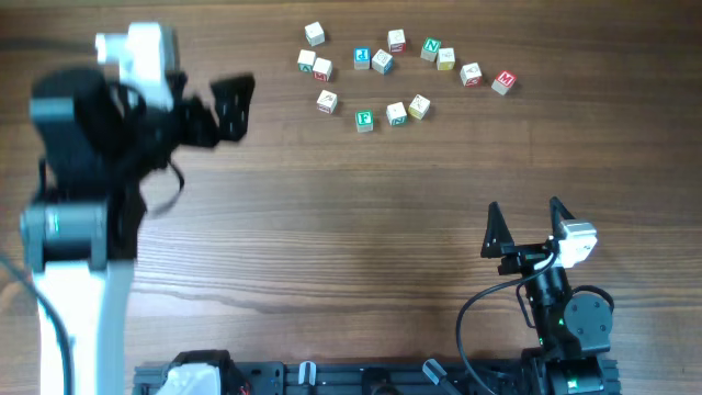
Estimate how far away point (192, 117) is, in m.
0.51
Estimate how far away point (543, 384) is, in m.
0.64
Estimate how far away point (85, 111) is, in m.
0.39
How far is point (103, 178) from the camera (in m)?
0.42
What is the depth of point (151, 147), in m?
0.48
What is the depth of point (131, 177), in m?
0.43
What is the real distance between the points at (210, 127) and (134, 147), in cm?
8.0
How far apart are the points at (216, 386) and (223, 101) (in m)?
0.39
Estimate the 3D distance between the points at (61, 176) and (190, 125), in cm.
13.4
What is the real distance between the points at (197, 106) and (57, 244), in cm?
17.9
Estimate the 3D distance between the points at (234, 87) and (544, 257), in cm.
45.7
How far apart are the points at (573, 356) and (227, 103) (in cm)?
49.1
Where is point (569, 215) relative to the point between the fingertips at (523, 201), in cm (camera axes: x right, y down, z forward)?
5.9, 2.0, -2.0
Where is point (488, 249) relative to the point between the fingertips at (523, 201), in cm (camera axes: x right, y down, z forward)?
-5.8, 6.9, -2.3
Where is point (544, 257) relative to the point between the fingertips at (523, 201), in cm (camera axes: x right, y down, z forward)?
0.6, 7.5, -6.5
